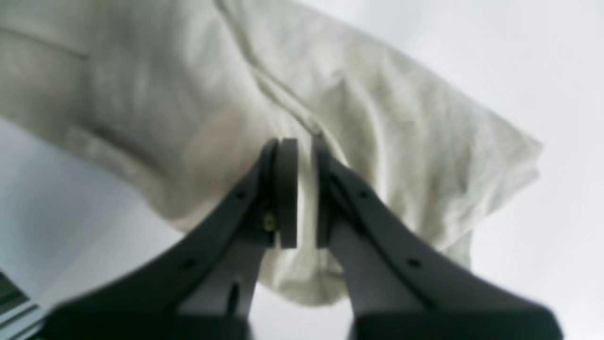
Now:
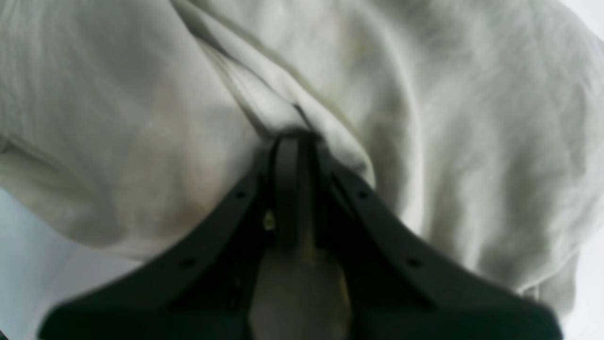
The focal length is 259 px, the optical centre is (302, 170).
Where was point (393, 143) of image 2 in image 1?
[361, 156]
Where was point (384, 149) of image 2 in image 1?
[355, 159]
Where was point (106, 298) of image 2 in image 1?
on the gripper
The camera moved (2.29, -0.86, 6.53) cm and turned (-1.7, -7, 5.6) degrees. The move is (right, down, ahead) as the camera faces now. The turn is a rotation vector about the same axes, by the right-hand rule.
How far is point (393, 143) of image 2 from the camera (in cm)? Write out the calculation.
In image 1: (361, 156)
Lens distortion: small
Corrected for the turn = (361, 156) rotated by (1.7, 7, -5.6) degrees = (393, 140)
Parallax in y = 140 − 143 = -3 px, too small to triangulate
Estimated depth ≈ 10.3 cm
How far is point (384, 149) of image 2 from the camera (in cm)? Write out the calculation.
In image 1: (355, 159)
Lens distortion: small
Corrected for the turn = (355, 159) rotated by (1.7, 7, -5.6) degrees = (387, 144)
Parallax in y = 144 − 149 = -5 px, too small to triangulate
Estimated depth ≈ 10.4 cm
